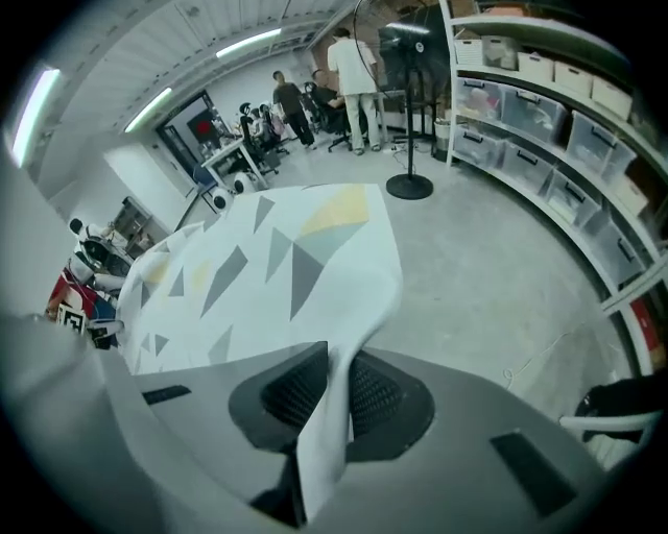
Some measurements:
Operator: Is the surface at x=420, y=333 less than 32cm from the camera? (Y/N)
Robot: N
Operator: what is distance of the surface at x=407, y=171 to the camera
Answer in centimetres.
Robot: 138.1
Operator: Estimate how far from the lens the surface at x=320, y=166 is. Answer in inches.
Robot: 77.6
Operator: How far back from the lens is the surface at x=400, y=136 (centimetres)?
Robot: 183.0
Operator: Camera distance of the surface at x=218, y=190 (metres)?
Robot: 1.555
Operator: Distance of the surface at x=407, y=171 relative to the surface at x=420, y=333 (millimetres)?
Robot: 1517
